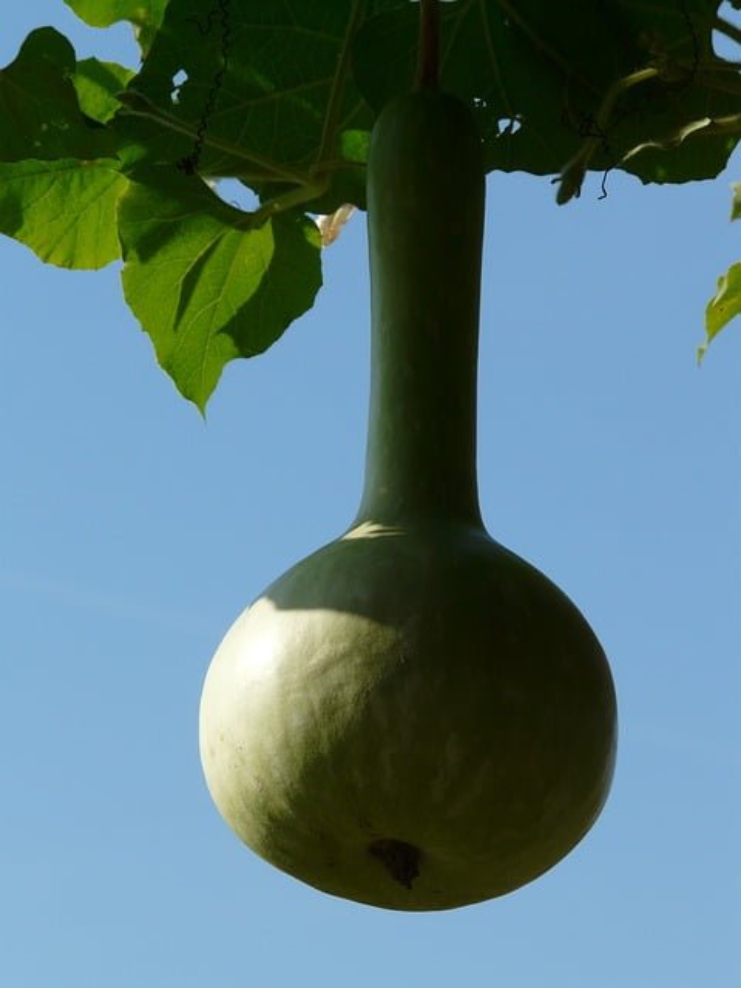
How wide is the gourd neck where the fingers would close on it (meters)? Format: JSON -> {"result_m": 0.05}
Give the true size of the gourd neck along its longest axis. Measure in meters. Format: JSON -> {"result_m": 0.19}
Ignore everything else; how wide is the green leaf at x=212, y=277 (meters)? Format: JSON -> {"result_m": 0.10}
